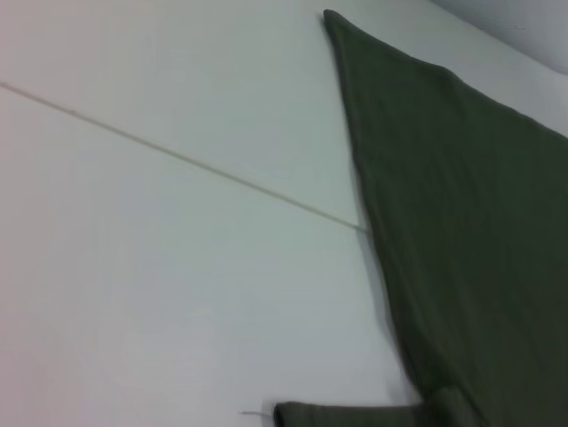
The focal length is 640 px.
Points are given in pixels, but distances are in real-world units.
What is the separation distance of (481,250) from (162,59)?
23.7 centimetres

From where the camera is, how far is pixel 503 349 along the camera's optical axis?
1.155 ft

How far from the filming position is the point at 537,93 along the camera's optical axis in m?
0.803

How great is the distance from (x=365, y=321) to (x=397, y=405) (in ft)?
0.148

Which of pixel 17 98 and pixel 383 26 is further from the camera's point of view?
pixel 383 26

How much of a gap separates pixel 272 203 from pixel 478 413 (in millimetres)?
144

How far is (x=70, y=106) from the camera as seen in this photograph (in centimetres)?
31.3

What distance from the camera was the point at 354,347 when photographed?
0.297 m

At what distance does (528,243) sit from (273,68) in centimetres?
22.2

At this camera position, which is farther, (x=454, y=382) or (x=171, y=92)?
(x=171, y=92)

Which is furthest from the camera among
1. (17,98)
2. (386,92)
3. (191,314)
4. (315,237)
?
(386,92)

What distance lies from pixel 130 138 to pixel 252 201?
0.070 metres

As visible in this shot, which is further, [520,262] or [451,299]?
[520,262]

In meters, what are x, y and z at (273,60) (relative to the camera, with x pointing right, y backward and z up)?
(-0.008, -0.473, 0.113)

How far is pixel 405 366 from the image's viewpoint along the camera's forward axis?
1.002 ft

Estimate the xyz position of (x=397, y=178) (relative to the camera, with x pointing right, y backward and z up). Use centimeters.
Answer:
(7.6, -43.2, 2.4)

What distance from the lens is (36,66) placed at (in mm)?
320

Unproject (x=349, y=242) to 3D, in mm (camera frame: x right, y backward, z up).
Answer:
(36, -358, -16)

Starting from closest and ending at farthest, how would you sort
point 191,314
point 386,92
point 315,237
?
1. point 191,314
2. point 315,237
3. point 386,92

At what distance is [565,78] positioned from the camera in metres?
0.952

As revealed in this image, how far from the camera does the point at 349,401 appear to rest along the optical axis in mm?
271

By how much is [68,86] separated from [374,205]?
0.187m

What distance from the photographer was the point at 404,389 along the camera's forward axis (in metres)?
0.294
